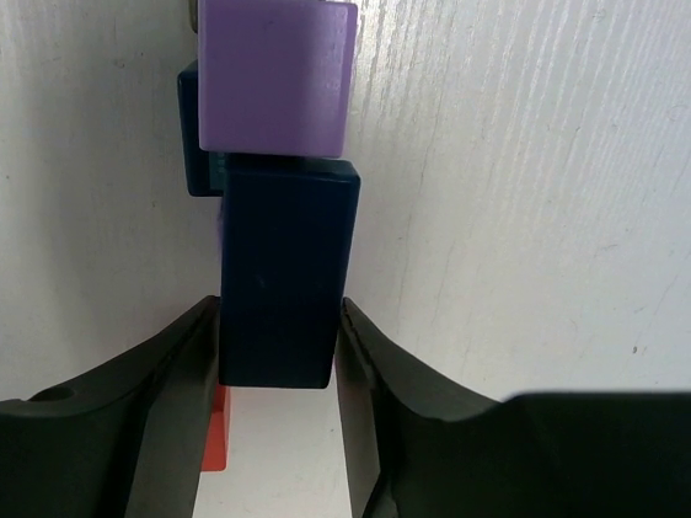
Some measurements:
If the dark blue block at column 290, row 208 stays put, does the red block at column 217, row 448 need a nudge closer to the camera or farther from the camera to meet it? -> closer
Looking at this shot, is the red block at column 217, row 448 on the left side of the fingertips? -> yes
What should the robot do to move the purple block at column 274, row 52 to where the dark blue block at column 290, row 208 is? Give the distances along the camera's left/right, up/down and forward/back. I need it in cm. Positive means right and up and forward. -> (0, -3, 1)
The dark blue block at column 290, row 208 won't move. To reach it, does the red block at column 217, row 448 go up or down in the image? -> up
